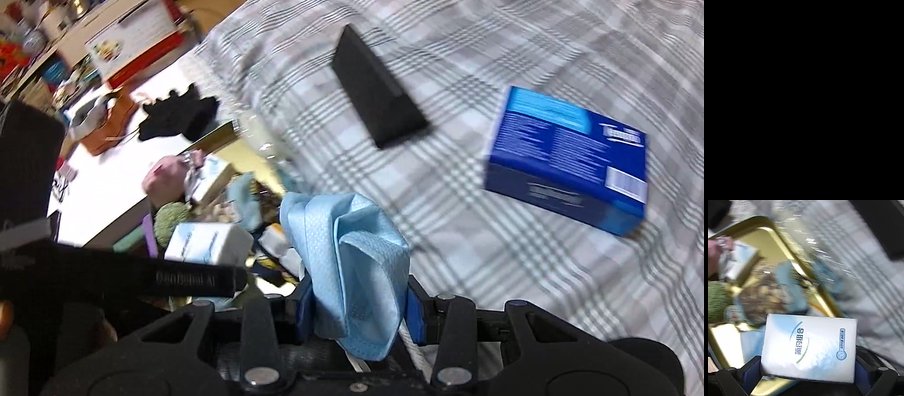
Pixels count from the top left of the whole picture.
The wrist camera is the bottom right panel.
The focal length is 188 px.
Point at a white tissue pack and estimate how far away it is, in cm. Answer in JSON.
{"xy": [810, 350], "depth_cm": 13.0}
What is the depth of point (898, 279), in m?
0.264
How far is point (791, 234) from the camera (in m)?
0.256
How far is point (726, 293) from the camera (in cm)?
27.2
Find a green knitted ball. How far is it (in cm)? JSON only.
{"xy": [711, 302], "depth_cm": 25.2}
